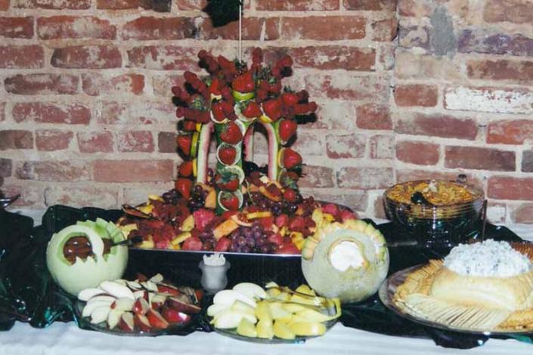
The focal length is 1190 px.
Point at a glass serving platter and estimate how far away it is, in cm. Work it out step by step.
Pixel: (119, 331)
Edges: (75, 317), (186, 326)
Size in pixels = sqrt((186 - 75)^2 + (326 - 317)^2) = 111 px
Real size ≈ 21.3 cm
Depth = focal length * real size / size in pixels = 1190 * 21.3 / 111 = 228.4 cm
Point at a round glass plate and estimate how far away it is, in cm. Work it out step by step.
Pixel: (269, 341)
Edges: (216, 331), (334, 324)
Size in pixels = sqrt((334 - 216)^2 + (331 - 324)^2) = 118 px
Real size ≈ 22.4 cm
Depth = focal length * real size / size in pixels = 1190 * 22.4 / 118 = 225.9 cm
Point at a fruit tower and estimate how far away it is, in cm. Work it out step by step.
Pixel: (236, 127)
Edges: (225, 210), (255, 48)
Size in pixels = sqrt((255 - 225)^2 + (210 - 48)^2) = 165 px
Real size ≈ 37.1 cm
Depth = focal length * real size / size in pixels = 1190 * 37.1 / 165 = 267.6 cm
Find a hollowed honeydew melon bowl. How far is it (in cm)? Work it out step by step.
Pixel: (91, 263)
Edges: (50, 272), (124, 239)
Size in pixels = sqrt((124 - 50)^2 + (272 - 239)^2) = 81 px
Real size ≈ 16.5 cm
Depth = focal length * real size / size in pixels = 1190 * 16.5 / 81 = 242.4 cm
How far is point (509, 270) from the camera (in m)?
2.32
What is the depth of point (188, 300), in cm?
236.8
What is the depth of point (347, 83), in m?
3.01
